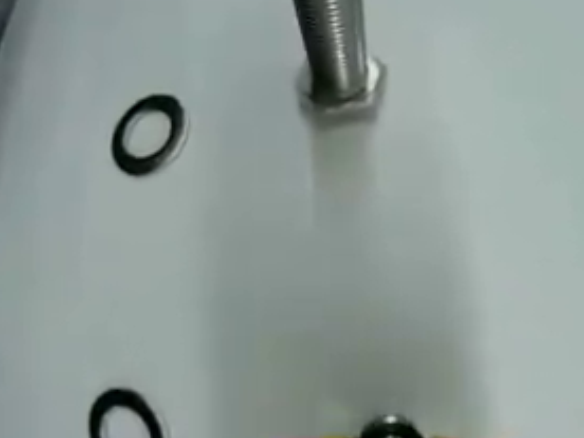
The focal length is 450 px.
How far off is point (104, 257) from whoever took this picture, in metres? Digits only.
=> 0.166
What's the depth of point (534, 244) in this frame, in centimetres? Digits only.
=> 13.4
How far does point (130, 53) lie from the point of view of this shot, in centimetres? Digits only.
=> 19.6
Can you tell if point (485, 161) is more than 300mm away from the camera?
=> No
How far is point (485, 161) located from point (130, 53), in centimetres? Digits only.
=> 16.5
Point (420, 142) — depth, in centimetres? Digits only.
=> 15.2
